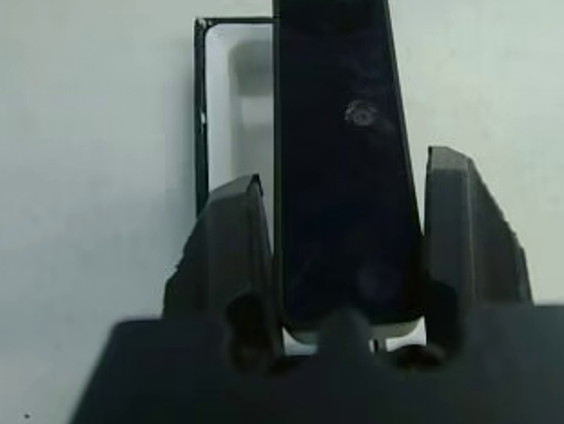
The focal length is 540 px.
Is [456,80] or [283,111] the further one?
[456,80]

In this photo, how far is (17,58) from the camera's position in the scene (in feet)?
0.609

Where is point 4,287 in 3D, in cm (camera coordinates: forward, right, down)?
(17.2, -8.0, 2.2)

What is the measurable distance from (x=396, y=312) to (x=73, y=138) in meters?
0.128

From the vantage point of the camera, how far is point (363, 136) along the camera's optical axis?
108mm

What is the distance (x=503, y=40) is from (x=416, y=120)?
1.84 inches

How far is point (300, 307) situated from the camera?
0.319 ft

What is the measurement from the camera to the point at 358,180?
104 mm

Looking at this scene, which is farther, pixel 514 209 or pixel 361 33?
pixel 514 209

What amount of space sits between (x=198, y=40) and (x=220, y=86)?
0.016 m

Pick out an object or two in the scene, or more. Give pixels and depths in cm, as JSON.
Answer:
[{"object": "box", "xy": [198, 109], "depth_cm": 16.0}]

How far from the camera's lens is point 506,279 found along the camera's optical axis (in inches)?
2.98

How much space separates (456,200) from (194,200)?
103 millimetres

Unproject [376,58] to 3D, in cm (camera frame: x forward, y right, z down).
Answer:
(11.4, 2.0, -3.3)

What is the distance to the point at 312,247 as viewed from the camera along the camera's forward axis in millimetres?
101

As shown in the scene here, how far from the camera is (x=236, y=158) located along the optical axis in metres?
0.162

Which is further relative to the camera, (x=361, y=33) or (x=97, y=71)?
(x=97, y=71)

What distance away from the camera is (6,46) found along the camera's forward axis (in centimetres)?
18.7
